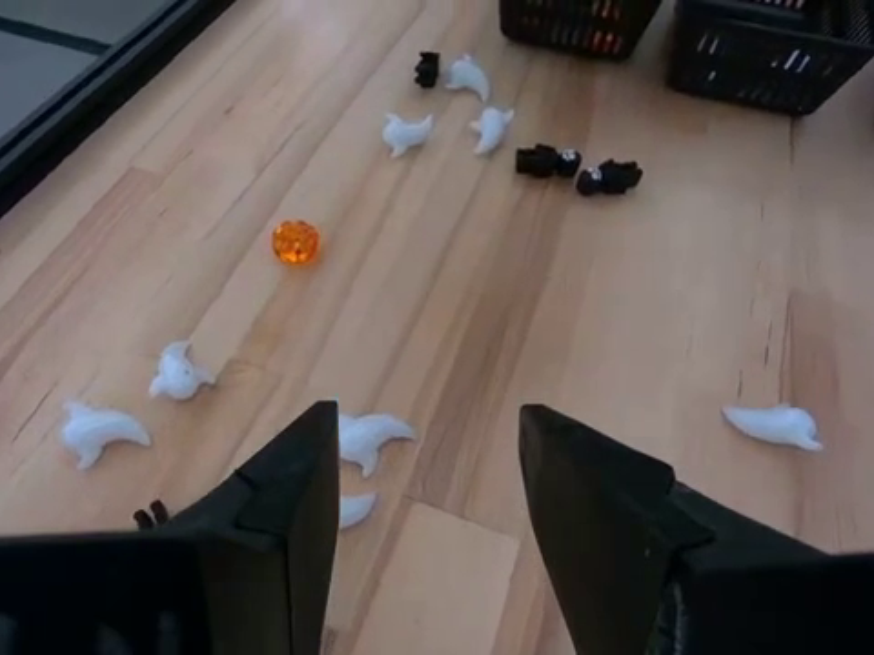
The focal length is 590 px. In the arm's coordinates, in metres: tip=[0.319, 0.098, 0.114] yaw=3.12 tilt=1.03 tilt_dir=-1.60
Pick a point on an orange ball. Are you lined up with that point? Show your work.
Orange ball: pixel (294, 237)
Going straight down, the gripper lands at: (429, 605)
Offset right in the picture ≈ -0.062 m
Offset up in the picture ≈ 0.162 m
Picture right, in the arm's axes = (cos(yaw), sin(yaw)) = (cos(3.12), sin(3.12)) = (-1.000, 0.022)
Picture up, in the arm's axes = (-sin(yaw), cos(yaw)) = (-0.022, -1.000)
Move = offset right × picture right + offset up × picture up = -0.062 × (-1.000, 0.022) + 0.162 × (-0.022, -1.000) = (0.058, -0.163) m
New position = tip + move = (0.319, 0.098) + (0.058, -0.163) = (0.377, -0.065) m
Distance to move = √(0.058² + (-0.163)²) = 0.173 m
Lined up (within 0.02 m)? 0.173 ≥ 0.02, so no
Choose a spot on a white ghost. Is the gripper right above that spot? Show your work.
White ghost: pixel (95, 428)
Going straight down, the gripper lands at: (429, 605)
Offset right in the picture ≈ -0.129 m
Offset up in the picture ≈ 0.062 m
Picture right, in the arm's axes = (cos(yaw), sin(yaw)) = (cos(3.12), sin(3.12)) = (-1.000, 0.022)
Picture up, in the arm's axes = (-sin(yaw), cos(yaw)) = (-0.022, -1.000)
Move = offset right × picture right + offset up × picture up = -0.129 × (-1.000, 0.022) + 0.062 × (-0.022, -1.000) = (0.128, -0.065) m
New position = tip + move = (0.319, 0.098) + (0.128, -0.065) = (0.447, 0.033) m
Distance to move = √(0.128² + (-0.065)²) = 0.144 m
Lined up (within 0.02 m)? 0.144 ≥ 0.02, so no
